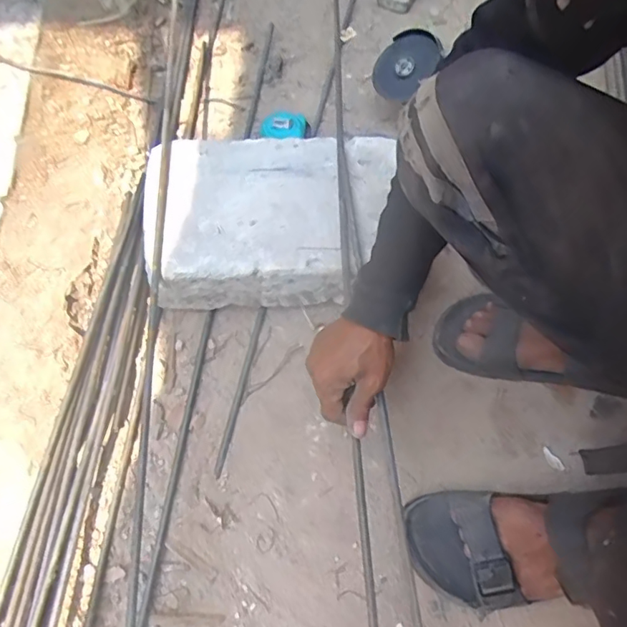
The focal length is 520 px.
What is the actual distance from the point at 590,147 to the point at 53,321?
1.942ft

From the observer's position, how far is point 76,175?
29.46 inches

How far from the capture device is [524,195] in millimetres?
340

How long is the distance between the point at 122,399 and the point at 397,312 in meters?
0.353

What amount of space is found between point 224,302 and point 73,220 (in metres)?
0.251

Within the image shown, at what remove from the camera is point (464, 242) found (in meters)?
0.381

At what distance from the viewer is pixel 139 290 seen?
2.274 ft

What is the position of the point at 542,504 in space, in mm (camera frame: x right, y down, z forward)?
(233, 195, 526)

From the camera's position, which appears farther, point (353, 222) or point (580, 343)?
point (353, 222)

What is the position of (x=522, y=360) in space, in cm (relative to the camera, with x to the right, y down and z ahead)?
(24.4, 5.5, 60.2)

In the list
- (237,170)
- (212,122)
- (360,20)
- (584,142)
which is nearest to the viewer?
(584,142)

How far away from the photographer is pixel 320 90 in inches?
33.01

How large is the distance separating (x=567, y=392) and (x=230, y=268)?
0.429 meters

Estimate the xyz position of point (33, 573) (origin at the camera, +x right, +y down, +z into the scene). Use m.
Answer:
(-0.280, 0.260, 0.515)

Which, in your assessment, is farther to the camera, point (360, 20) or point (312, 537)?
point (360, 20)

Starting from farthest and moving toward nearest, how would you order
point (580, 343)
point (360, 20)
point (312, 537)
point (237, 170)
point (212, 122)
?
point (360, 20), point (212, 122), point (237, 170), point (312, 537), point (580, 343)

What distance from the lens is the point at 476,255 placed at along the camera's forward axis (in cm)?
38.0

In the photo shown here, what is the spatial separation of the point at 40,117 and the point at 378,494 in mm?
726

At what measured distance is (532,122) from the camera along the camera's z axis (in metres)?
0.325

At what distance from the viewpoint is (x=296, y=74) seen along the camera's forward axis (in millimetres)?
862

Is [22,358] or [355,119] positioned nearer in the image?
[22,358]

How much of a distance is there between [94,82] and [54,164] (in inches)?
6.48

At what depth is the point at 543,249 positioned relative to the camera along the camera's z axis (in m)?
0.364
